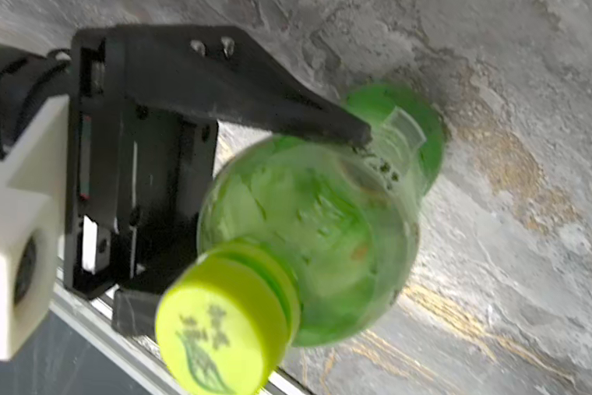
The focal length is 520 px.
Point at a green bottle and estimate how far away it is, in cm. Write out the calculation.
Location: (300, 272)
Endpoints: (246, 149), (358, 331)
Size in the image = √((358 − 246)² + (331 − 149)²) = 214 px
True size ≈ 6.1 cm
Depth = focal length × true size / size in the image = 520 × 6.1 / 214 = 14.8 cm
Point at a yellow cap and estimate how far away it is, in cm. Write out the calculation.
Location: (227, 311)
Endpoints: (175, 378), (284, 269)
Size in the image = √((284 − 175)² + (378 − 269)²) = 154 px
True size ≈ 3.5 cm
Depth = focal length × true size / size in the image = 520 × 3.5 / 154 = 11.8 cm
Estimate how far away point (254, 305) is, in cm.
11.7
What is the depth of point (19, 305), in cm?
13.1
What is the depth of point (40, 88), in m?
0.219
